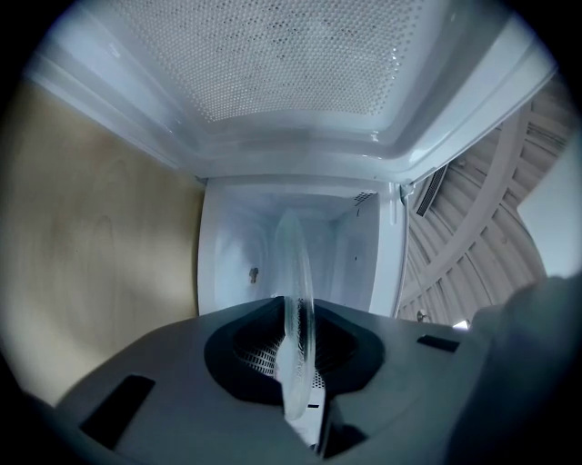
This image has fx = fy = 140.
[request] What depth would a depth sensor at the camera report for the spot at [201, 269]?
[reply] About 14.8 cm
[request] Estimate depth: the spot at [212, 220].
[reply] About 15.1 cm
[request] What's the depth of the spot at [177, 147] in this frame?
[reply] About 8.3 cm
[request] How far away does the spot at [231, 235] sit from the point where this was shot?
[reply] About 18.6 cm
